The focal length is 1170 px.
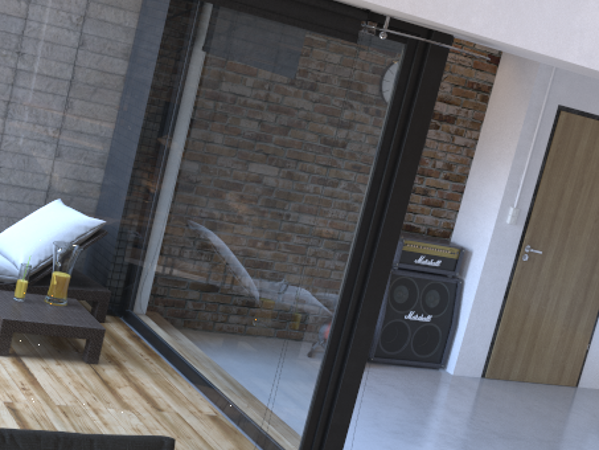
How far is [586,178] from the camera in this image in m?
8.81

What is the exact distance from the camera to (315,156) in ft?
15.9

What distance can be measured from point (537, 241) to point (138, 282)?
4629 millimetres

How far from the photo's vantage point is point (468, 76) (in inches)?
342

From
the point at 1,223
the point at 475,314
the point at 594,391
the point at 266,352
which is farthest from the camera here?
the point at 594,391

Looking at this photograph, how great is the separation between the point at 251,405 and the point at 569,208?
451 centimetres

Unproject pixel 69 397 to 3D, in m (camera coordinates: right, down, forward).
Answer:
(-0.95, 0.71, 4.86)

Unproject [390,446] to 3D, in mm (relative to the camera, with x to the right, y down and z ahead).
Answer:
(523, 1269, 6653)

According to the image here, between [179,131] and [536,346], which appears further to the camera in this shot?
[536,346]

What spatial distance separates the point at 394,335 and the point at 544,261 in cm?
132

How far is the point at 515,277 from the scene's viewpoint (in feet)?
28.7

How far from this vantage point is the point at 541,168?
8.61 m

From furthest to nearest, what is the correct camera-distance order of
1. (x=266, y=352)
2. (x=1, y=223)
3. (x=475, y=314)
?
(x=475, y=314) > (x=266, y=352) > (x=1, y=223)

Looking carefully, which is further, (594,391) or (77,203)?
(594,391)

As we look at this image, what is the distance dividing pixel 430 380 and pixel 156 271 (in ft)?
13.0

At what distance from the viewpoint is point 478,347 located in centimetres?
875

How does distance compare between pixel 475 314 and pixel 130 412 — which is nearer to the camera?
pixel 130 412

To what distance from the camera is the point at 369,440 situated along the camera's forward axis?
6680 millimetres

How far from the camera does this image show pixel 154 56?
467 centimetres

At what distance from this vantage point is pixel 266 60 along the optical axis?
4746 millimetres

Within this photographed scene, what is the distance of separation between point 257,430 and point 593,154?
467 cm

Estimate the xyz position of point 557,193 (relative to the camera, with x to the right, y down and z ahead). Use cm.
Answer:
(193, -23, 872)

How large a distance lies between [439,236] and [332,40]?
432 cm
